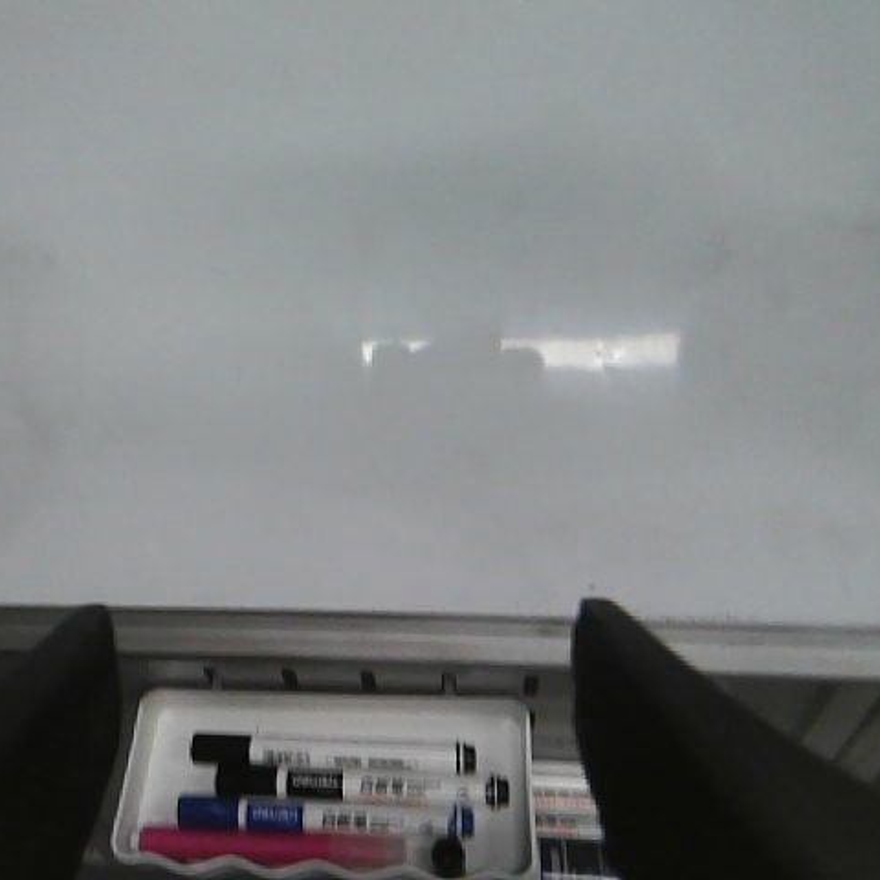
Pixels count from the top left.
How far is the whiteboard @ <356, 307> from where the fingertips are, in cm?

~20.6 centimetres

